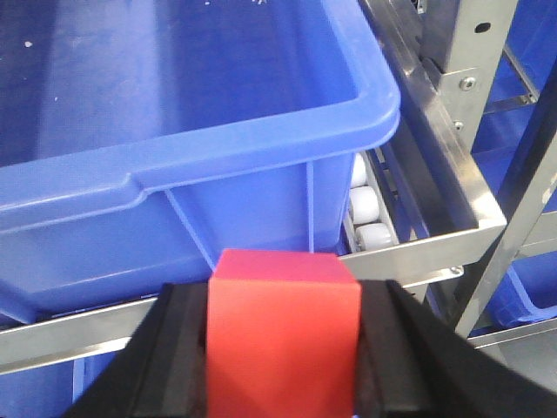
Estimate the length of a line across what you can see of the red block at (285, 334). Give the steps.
Physical span ≈ 3.3 cm
Endpoints: (207, 333), (357, 336)
Apparent span = √((357 - 207)² + (336 - 333)²) = 150 px
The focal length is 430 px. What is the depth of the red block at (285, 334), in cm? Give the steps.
Depth = focal length × physical span / apparent span = 430 × 3.3 / 150 = 9.5 cm
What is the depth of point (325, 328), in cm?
9.6
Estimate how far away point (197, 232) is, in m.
0.240
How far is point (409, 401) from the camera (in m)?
0.075
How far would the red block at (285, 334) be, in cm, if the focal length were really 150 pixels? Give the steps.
Depth = focal length × physical span / apparent span = 150 × 3.3 / 150 = 3.3 cm
